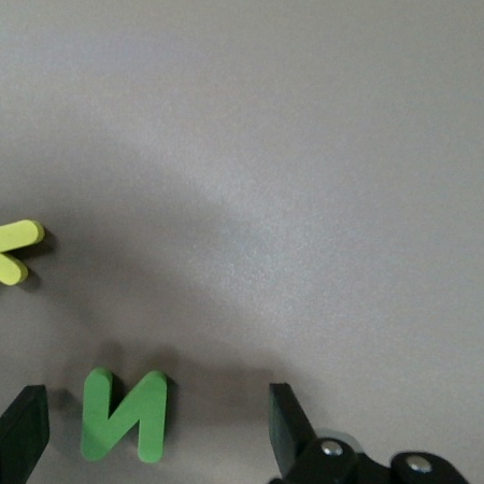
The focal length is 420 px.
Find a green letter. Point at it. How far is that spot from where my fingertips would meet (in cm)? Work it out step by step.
Where the fingertips would meet: at (158, 395), depth ~ 16.4 cm
Green letter: at (144, 403), depth ~ 14.5 cm
Ahead = object depth - fingertip depth = 14.5 - 16.4 = -1.9 cm
Right of the fingertips ~ -0.4 cm
Down from the fingertips ~ -0.4 cm
Total distance = sqrt(ahead**2 + right**2 + down**2) = sqrt((-1.9)**2 + (-0.4)**2 + (-0.4)**2) = 2.0 cm
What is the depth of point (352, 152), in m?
0.16
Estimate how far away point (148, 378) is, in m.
0.15
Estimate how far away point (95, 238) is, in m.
0.15
